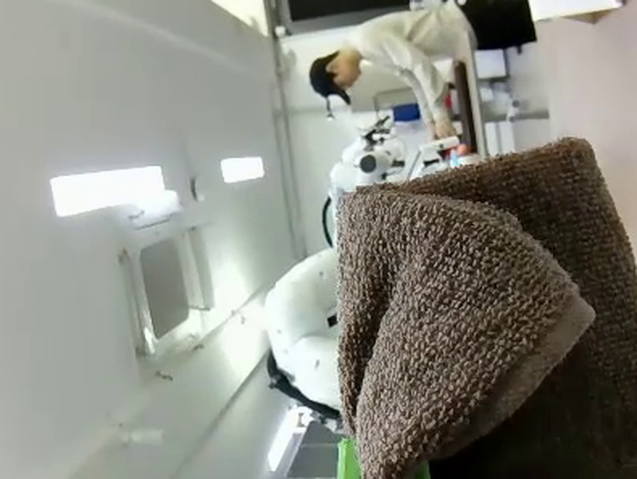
In the real scene, point (334, 323) and point (168, 228) are separated by 2.57 m, point to point.
Point (121, 258) sits 2.85 m from the camera.
Depth-wise, of point (162, 458) and point (582, 105), the nearer is point (582, 105).
From the lens, point (495, 274) is about 0.11 m away.
From the camera's viewpoint, the farther of point (97, 10) and point (334, 323) is point (97, 10).
Going straight from point (121, 258) to point (582, 105) covers 2.49 m.
The distance between the camera and point (168, 228) comes out to 3.39 m.
A string stretched from point (162, 458) to point (495, 274) would measure 3.17 m.
